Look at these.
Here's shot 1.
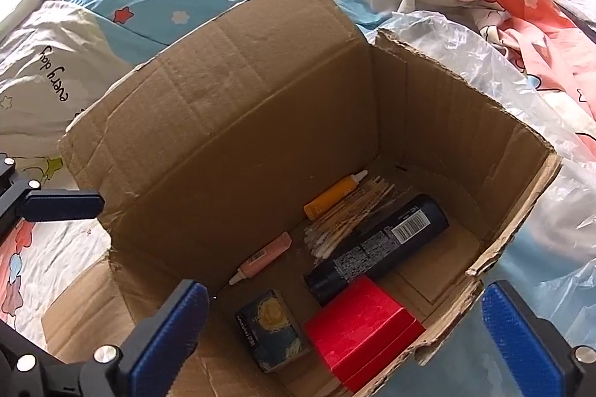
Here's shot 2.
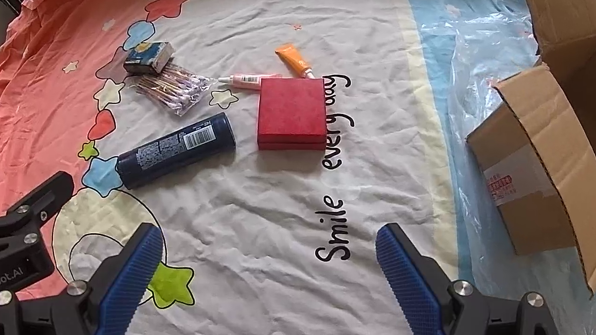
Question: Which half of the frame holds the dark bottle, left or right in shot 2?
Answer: Left

